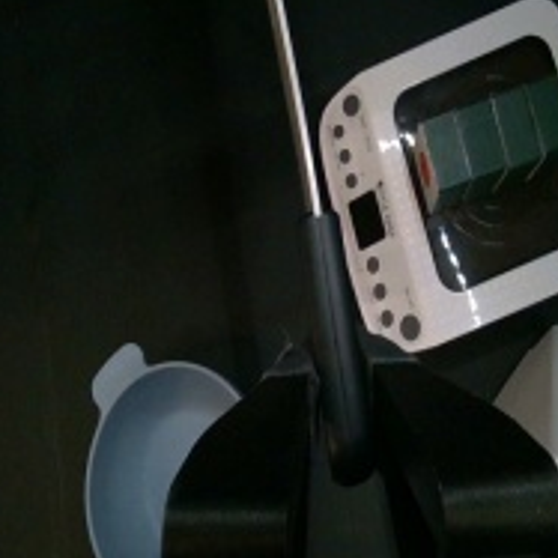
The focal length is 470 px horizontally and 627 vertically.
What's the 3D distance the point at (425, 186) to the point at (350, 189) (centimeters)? 5.4 cm
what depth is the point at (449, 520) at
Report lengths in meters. 0.070 m
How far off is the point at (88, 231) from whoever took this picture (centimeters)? 39.3 cm
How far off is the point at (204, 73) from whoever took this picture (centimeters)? 39.6 cm
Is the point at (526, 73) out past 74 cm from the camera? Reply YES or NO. NO
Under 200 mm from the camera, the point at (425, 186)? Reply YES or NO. NO
